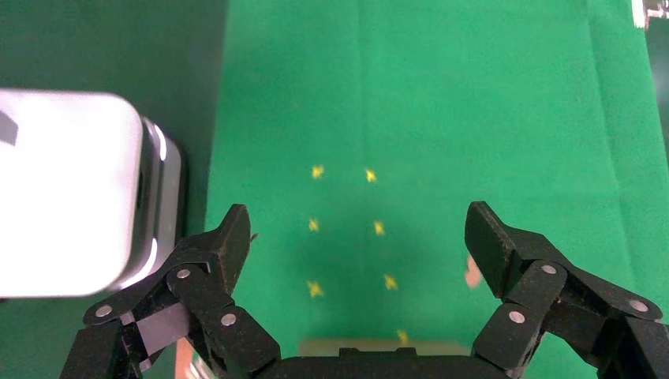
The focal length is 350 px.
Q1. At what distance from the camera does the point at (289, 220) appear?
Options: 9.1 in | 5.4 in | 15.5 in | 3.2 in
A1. 15.5 in

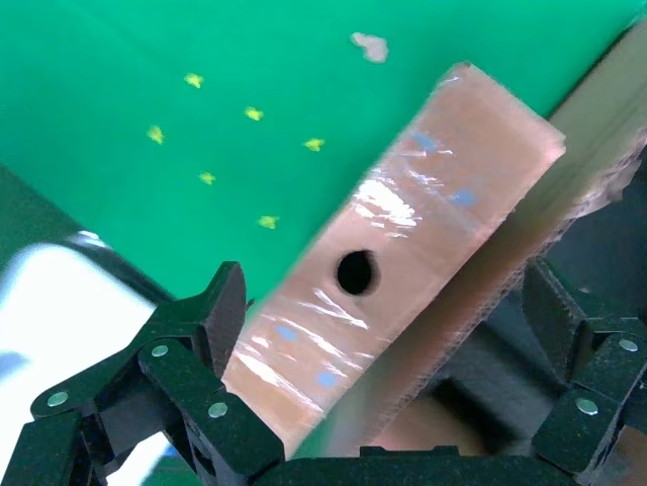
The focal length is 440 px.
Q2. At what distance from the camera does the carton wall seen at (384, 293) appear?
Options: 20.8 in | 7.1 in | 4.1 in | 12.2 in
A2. 7.1 in

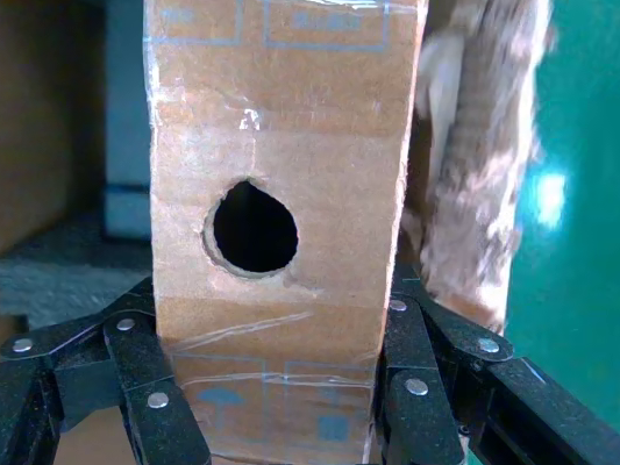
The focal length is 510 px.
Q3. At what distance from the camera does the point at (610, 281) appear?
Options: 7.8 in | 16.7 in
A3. 16.7 in

